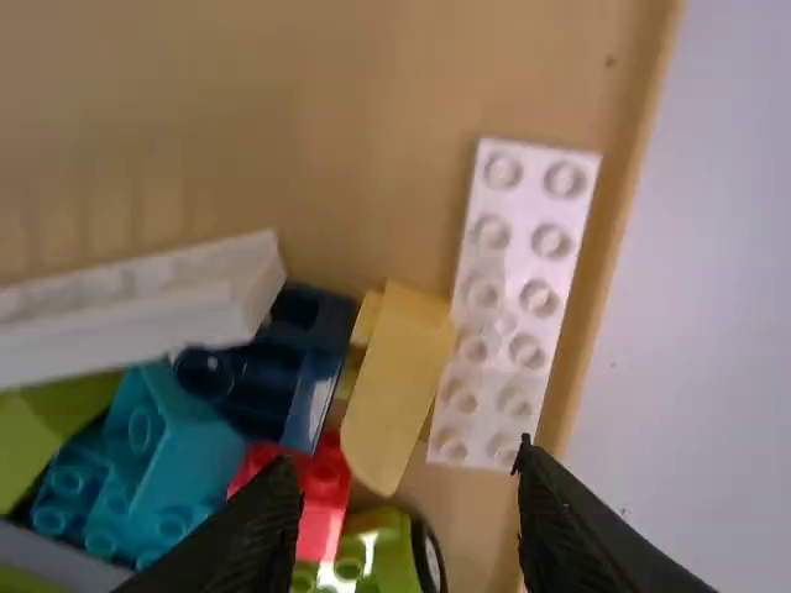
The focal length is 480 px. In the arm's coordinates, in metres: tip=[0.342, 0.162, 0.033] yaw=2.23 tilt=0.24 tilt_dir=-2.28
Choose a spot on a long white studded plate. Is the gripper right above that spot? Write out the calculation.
Long white studded plate: at (516, 303)
Spot straight below the gripper: (413, 412)
Error right in the picture ≈ 0.028 m
Error up in the picture ≈ 0.024 m
Picture right, in the arm's axes = (cos(yaw), sin(yaw)) = (cos(2.23), sin(2.23)) = (-0.612, 0.790)
Picture up, in the arm's axes = (-sin(yaw), cos(yaw)) = (-0.790, -0.612)
Move = error right * picture right + error up * picture up = 0.028 * (-0.612, 0.790) + 0.024 * (-0.790, -0.612) = (-0.036, 0.007) m
Goal = tip + move = (0.342, 0.162) + (-0.036, 0.007) = (0.306, 0.169) m
Length of the move = sqrt((-0.036)^2 + 0.007^2) = 0.037 m
Lined up (within 0.02 m)? 0.037 >= 0.02, so no
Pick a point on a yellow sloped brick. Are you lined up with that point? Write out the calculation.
Yellow sloped brick: at (396, 392)
Spot straight below the gripper: (413, 412)
Error right in the picture ≈ -0.005 m
Error up in the picture ≈ 0.005 m
Picture right, in the arm's axes = (cos(yaw), sin(yaw)) = (cos(2.23), sin(2.23)) = (-0.612, 0.790)
Picture up, in the arm's axes = (-sin(yaw), cos(yaw)) = (-0.790, -0.612)
Move = error right * picture right + error up * picture up = -0.005 * (-0.612, 0.790) + 0.005 * (-0.790, -0.612) = (-0.001, -0.007) m
Goal = tip + move = (0.342, 0.162) + (-0.001, -0.007) = (0.341, 0.155) m
Length of the move = sqrt((-0.001)^2 + (-0.007)^2) = 0.007 m
Lined up (within 0.02 m)? 0.007 < 0.02, so yes
